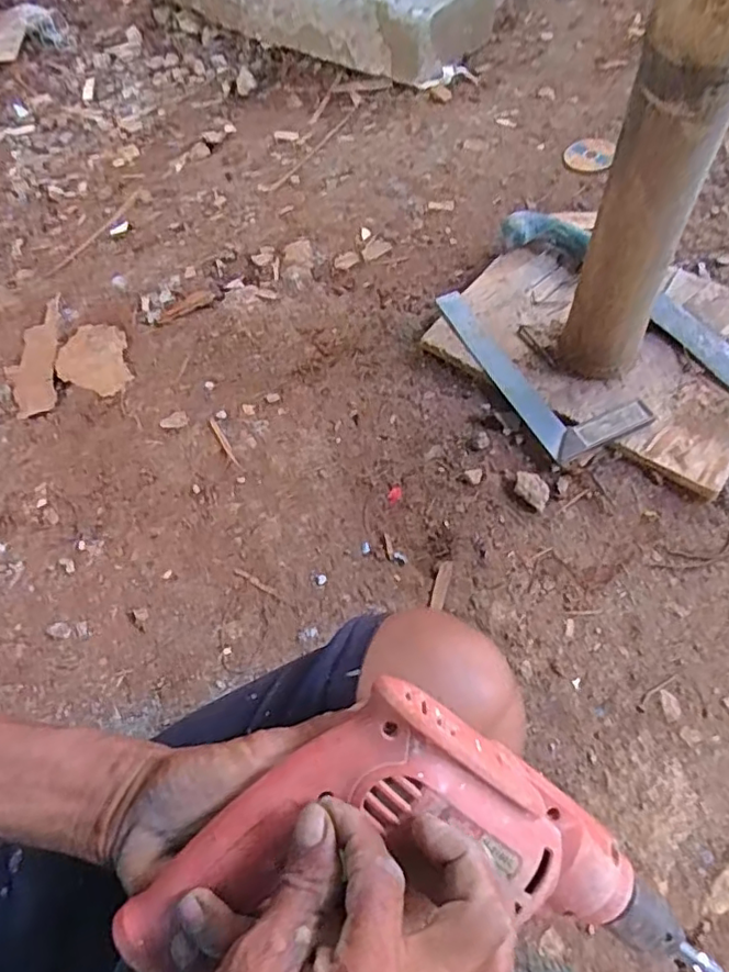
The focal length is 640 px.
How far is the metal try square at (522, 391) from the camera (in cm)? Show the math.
Opposite edges: (436, 298), (648, 424)
Actual span ~ 27.0 cm
Span in the image = sqrt((648 - 436)**2 + (424 - 298)**2) = 247 px
Distance from the camera = focal length * actual span / span in the image = 640 * 27.0 / 247 = 70.0 cm
